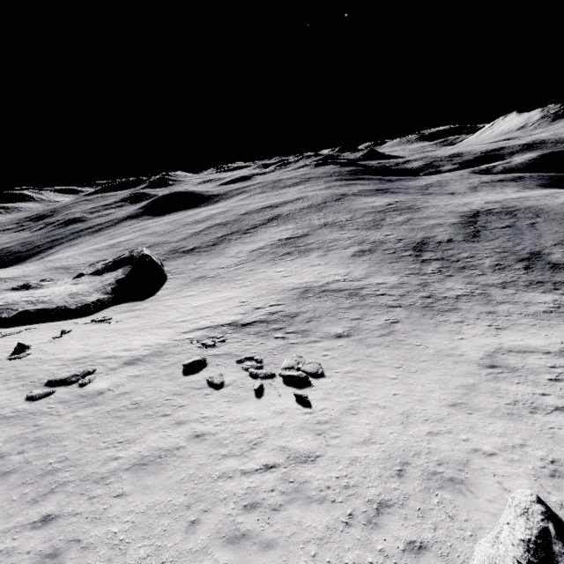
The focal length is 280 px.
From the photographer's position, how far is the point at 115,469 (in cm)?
886

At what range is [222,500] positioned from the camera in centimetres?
763

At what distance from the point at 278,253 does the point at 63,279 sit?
36620 millimetres

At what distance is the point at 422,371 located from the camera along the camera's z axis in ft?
46.4

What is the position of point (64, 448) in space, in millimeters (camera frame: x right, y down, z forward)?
(-7595, 5808, 9859)

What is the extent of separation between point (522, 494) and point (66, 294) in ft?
138

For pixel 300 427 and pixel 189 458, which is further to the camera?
pixel 300 427

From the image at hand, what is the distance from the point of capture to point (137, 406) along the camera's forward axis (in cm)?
1203

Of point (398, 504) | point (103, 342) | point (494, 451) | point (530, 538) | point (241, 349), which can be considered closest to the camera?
point (530, 538)

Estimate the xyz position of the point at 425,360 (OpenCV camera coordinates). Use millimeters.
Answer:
(7708, 4246, 15180)

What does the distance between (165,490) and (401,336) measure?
49.3ft

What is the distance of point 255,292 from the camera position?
96.4ft

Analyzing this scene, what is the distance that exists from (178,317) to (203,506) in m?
18.8

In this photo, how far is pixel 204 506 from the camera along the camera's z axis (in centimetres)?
752

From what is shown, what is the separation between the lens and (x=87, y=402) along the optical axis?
12555 millimetres

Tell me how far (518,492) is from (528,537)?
671mm

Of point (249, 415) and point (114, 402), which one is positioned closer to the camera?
point (249, 415)

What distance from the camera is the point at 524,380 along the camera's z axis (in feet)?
43.4

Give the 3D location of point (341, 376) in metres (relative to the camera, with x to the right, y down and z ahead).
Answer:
(2.94, 4.68, 13.95)

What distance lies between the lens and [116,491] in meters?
8.09

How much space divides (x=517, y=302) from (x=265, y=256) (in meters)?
33.2

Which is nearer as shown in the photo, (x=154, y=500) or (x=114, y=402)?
(x=154, y=500)

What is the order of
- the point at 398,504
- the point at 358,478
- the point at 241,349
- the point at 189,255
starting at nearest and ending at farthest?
the point at 398,504 → the point at 358,478 → the point at 241,349 → the point at 189,255
